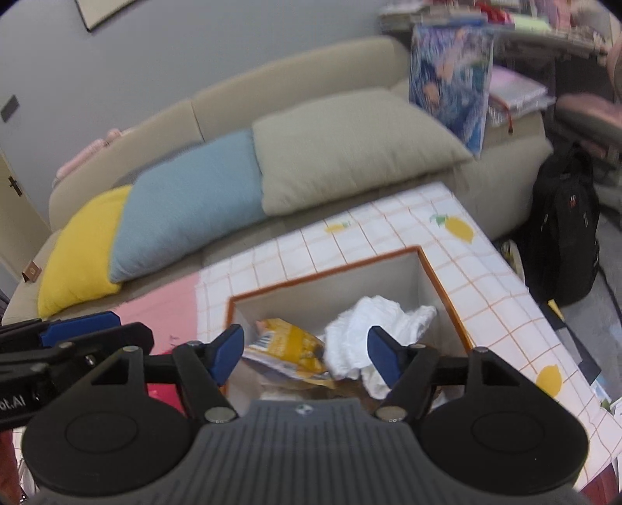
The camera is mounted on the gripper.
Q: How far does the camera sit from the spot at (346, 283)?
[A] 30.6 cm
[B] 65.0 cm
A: [A]
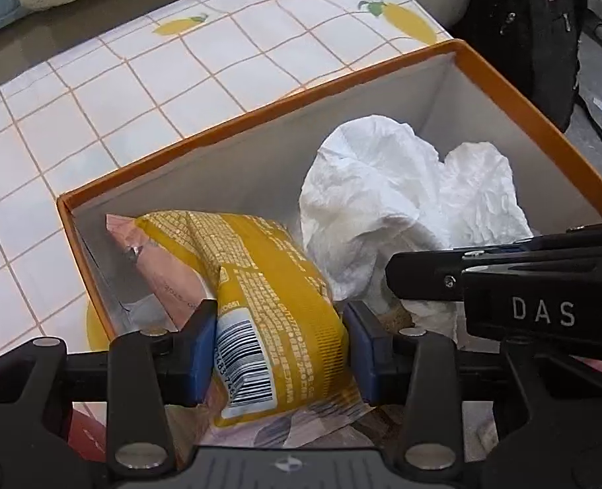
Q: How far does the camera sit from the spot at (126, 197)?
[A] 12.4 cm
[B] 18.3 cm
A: [B]
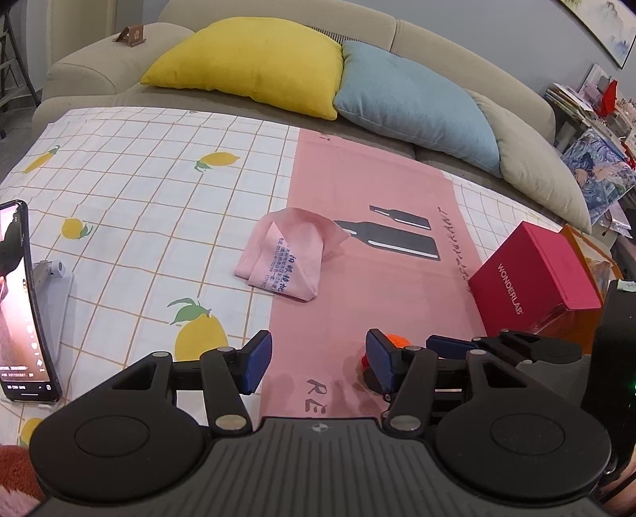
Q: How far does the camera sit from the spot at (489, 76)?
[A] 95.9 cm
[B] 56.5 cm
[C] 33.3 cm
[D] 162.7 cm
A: [A]
